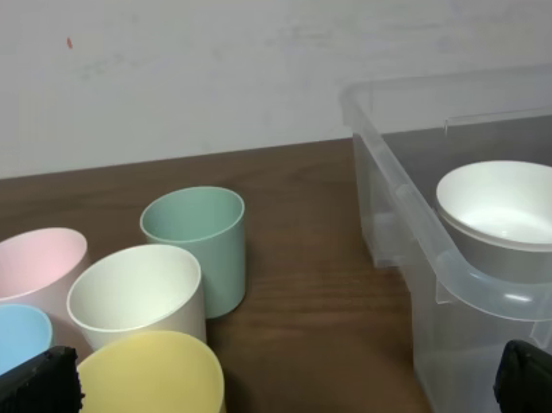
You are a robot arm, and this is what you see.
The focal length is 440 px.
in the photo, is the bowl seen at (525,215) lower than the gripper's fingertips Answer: No
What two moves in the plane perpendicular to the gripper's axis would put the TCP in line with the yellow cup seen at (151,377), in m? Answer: Left: 0.066 m; down: 0.105 m
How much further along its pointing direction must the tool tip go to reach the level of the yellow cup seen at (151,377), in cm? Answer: 9.5 cm
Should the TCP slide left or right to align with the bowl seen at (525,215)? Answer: Right
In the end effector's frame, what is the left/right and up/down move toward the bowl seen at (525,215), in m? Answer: Right: 0.201 m; down: 0.086 m
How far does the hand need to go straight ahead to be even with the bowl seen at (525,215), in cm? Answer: 24.6 cm
